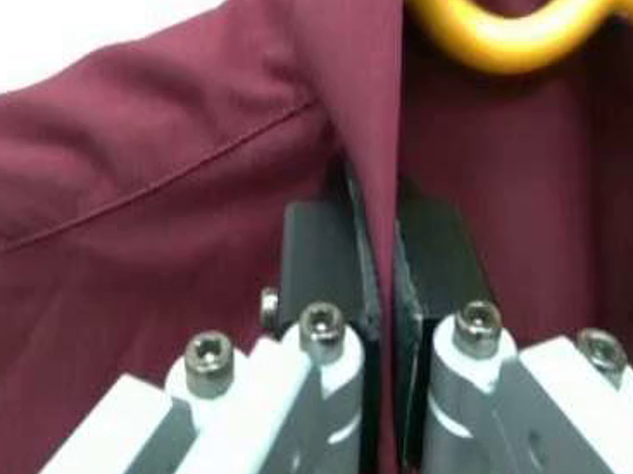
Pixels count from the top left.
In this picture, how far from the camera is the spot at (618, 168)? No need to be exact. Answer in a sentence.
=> The spot at (618, 168) sits about 16 cm away.
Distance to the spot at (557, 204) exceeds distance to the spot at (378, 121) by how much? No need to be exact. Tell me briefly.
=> 6 cm.
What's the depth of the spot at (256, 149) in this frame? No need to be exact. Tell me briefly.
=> Roughly 16 cm from the viewpoint.
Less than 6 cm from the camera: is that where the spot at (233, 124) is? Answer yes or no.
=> No.
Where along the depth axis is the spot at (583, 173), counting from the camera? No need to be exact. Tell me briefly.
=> Close to 16 cm.
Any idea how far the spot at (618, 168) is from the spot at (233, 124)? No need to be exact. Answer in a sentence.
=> That's roughly 11 cm.
